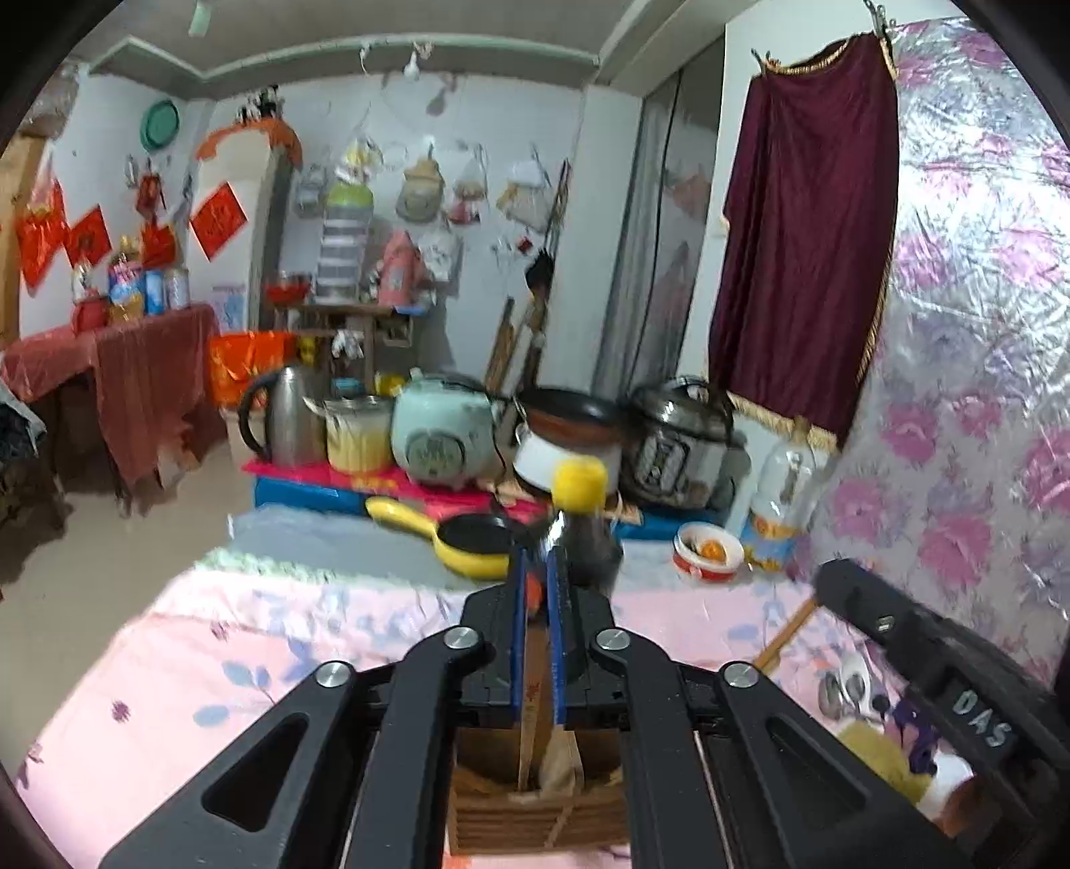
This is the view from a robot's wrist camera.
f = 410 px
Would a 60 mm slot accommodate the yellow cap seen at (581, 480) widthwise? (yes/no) Yes.
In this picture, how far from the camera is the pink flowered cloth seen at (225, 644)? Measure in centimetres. About 31.9 cm.
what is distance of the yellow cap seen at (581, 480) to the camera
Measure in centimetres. About 25.1 cm.
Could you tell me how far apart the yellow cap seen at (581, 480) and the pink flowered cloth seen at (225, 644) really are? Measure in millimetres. About 422 mm.
